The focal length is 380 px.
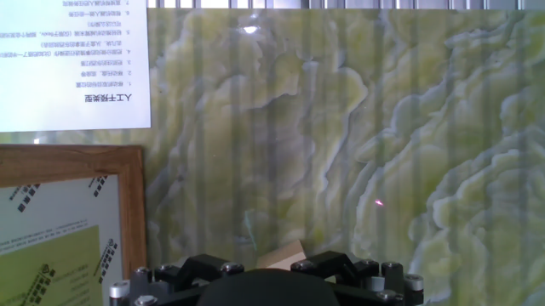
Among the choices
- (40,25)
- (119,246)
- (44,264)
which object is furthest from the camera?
(40,25)

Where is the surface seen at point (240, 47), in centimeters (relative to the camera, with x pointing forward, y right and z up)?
(42.0, -3.8, 11.2)

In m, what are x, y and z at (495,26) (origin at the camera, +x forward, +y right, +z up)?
(0.426, 0.242, 0.135)

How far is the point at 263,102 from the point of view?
0.421 meters

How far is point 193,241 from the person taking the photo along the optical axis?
1.374ft

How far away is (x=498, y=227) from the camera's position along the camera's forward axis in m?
0.425

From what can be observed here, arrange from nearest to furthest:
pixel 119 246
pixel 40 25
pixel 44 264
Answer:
pixel 44 264, pixel 119 246, pixel 40 25

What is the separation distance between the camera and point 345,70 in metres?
0.422

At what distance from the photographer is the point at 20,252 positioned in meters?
0.270

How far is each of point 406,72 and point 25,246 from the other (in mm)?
387

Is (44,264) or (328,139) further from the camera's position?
(328,139)

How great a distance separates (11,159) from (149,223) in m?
0.180

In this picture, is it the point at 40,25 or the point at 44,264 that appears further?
the point at 40,25

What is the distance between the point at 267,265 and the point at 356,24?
0.911ft

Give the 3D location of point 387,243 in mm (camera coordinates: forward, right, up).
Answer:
(423, 123, -103)

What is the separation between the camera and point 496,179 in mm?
426

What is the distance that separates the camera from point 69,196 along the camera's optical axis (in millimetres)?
321

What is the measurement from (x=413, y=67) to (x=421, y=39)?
32 millimetres

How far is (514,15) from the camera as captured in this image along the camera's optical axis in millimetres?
426

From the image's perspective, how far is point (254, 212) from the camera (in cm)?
42.0

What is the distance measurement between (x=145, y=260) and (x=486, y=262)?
1.214 feet

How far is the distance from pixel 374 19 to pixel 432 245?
0.838 feet

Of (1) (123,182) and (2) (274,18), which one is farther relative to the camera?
(2) (274,18)
